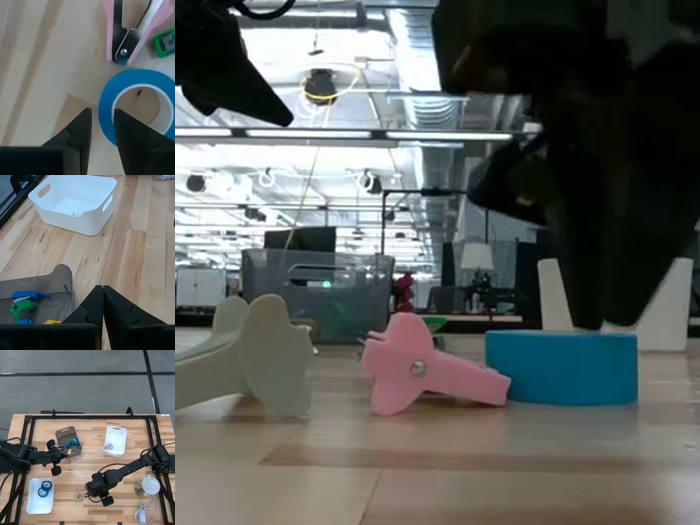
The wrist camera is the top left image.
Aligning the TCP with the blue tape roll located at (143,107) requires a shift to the right.
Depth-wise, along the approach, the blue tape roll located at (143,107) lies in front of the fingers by 0.024 m.
